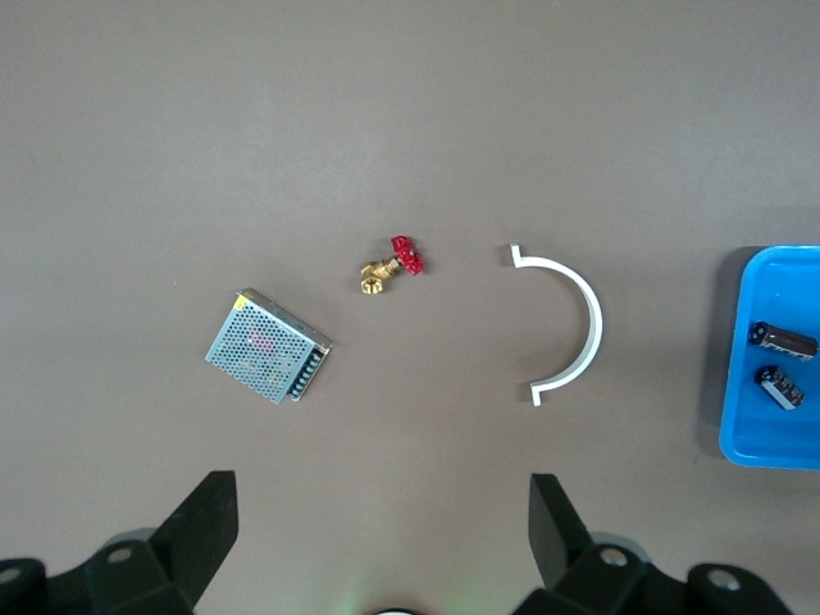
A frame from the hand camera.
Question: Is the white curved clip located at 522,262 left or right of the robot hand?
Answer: Right.

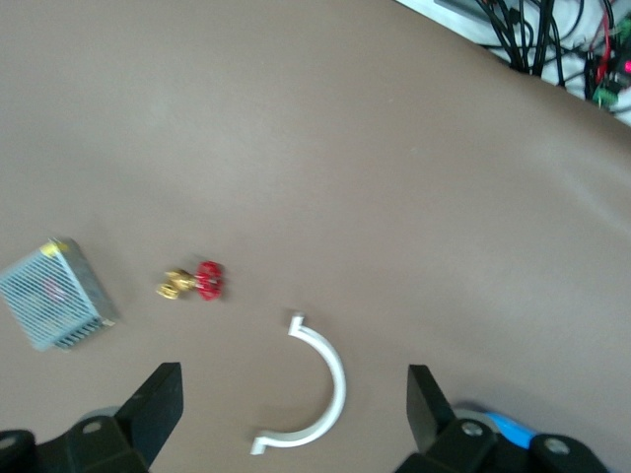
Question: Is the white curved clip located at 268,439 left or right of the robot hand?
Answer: Left.

